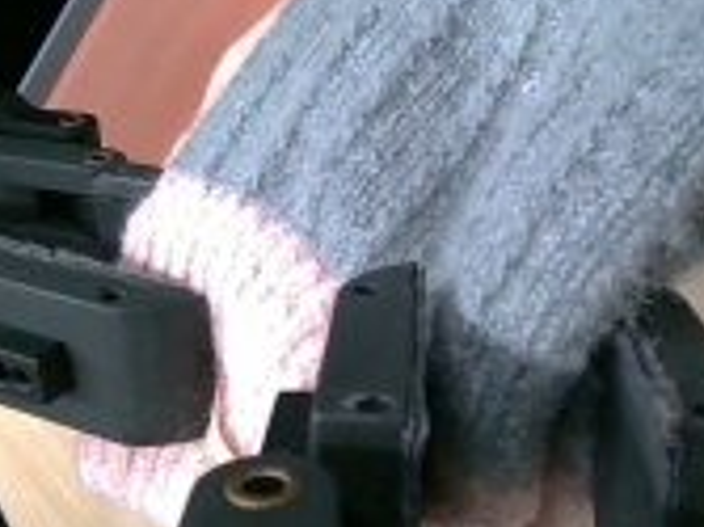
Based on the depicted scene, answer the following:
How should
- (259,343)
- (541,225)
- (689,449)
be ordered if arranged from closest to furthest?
1. (689,449)
2. (541,225)
3. (259,343)

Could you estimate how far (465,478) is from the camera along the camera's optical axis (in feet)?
0.316

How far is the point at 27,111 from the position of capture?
0.640ft

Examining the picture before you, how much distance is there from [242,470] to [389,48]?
7.0 centimetres

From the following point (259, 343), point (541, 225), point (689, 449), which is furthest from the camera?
point (259, 343)

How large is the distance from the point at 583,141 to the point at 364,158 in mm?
34

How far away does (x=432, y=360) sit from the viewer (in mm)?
100

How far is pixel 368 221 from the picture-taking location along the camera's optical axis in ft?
0.382

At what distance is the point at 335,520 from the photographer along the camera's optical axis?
0.064 m

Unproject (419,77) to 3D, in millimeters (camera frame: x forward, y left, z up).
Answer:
(118, -9, 24)

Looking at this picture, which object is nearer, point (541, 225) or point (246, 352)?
point (541, 225)

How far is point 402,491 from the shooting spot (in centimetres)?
7.3

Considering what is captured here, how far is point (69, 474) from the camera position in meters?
0.432

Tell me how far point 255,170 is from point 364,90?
0.020 metres

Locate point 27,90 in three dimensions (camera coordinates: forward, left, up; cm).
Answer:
(40.0, 13.7, 7.3)

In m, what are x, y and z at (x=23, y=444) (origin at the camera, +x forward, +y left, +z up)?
(0.478, 0.167, -0.093)

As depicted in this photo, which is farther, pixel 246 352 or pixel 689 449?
pixel 246 352

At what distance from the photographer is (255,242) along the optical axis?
0.409 feet

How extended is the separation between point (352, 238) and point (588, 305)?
0.037m

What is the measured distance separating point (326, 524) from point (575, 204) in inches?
1.76

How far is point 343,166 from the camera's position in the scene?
12.0cm

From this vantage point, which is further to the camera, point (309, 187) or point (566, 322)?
point (309, 187)
